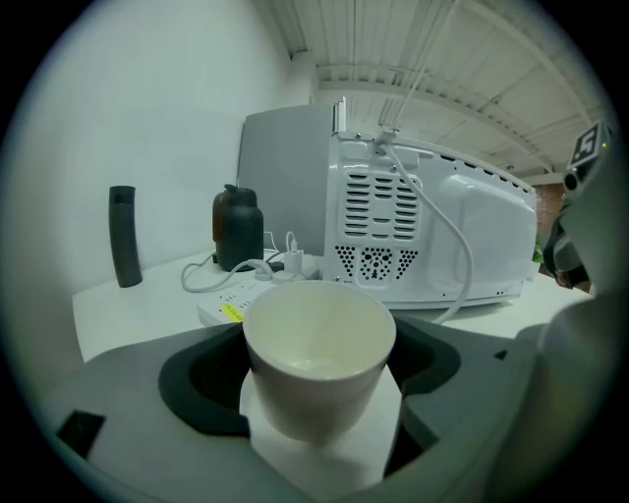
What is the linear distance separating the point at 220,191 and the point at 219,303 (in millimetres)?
630

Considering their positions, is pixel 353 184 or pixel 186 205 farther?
pixel 186 205

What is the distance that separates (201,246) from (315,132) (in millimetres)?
712

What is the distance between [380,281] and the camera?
0.618 ft

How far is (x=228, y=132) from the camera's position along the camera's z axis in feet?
1.79

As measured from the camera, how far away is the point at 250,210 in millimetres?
349

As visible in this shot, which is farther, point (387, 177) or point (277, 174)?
point (277, 174)

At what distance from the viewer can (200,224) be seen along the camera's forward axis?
1.676ft

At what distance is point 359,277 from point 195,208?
0.64 meters

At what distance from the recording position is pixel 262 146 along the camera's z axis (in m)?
0.63

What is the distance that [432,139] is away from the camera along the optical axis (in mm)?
2280

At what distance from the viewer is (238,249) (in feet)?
1.11

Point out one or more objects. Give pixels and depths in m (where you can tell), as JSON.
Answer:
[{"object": "microwave", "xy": [432, 237], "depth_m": 0.161}, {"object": "cup", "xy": [316, 372]}, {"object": "strip", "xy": [228, 307], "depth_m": 0.169}]

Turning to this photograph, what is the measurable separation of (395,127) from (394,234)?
353.6 centimetres

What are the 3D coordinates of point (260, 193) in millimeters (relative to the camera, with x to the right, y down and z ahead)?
(-269, -284, 674)

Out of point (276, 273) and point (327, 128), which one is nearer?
point (276, 273)

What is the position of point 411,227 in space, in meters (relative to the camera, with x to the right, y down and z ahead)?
(0.121, -0.030, 0.167)

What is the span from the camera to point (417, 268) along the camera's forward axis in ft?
0.57
